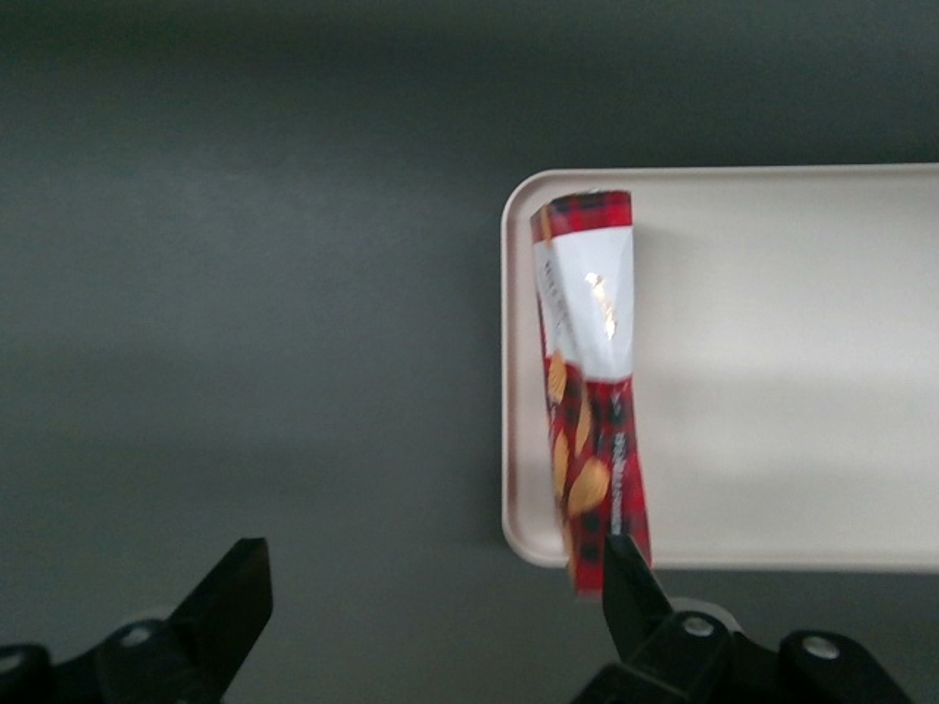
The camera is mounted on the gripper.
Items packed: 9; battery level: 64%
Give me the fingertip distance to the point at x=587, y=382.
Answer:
approx 0.139 meters
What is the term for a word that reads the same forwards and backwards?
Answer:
A palindrome.
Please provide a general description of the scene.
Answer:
A slender packet with a red plaid and white design rests on the left end of a pale tray, with its lower end extending over the edge. The tray sits on a dark grey surface and continues beyond the right side of the view. Two black gripper fingers are visible at the bottom.
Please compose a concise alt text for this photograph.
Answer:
A narrow snack-style packet lies across the end of a pale tray, near a black robotic gripper.
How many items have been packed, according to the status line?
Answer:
According to the status line, 9 items have been packed.
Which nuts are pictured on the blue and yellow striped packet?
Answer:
Almonds, but the packet is red plaid and white.
